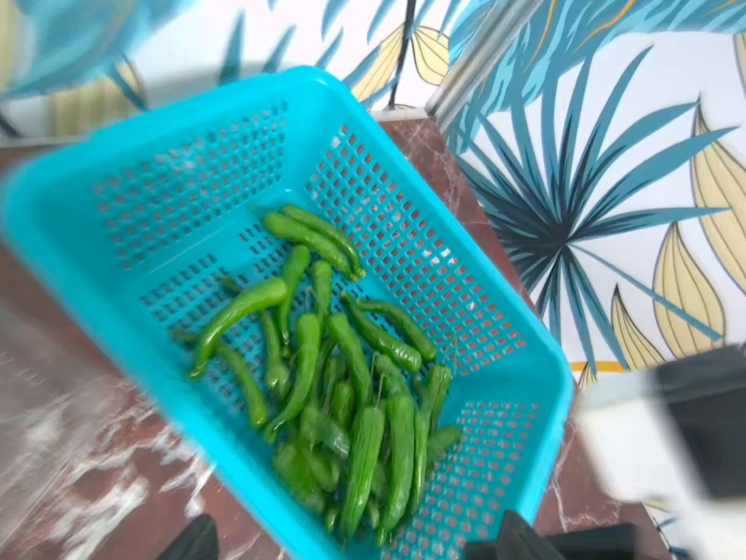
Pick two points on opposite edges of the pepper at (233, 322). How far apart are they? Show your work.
True span ≈ 9.3 cm
Edges: (194, 358), (280, 279)
Apparent span = √((280 − 194)² + (358 − 279)²) = 117 px
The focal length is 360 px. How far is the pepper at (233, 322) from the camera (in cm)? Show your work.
Depth = focal length × true span ÷ apparent span = 360 × 9.3 ÷ 117 = 28.6 cm
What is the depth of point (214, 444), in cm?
19.3
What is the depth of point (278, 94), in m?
0.29
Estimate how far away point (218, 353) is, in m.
0.30
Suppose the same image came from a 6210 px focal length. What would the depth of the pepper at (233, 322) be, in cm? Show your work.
Depth = focal length × true span ÷ apparent span = 6210 × 9.3 ÷ 117 = 493.6 cm
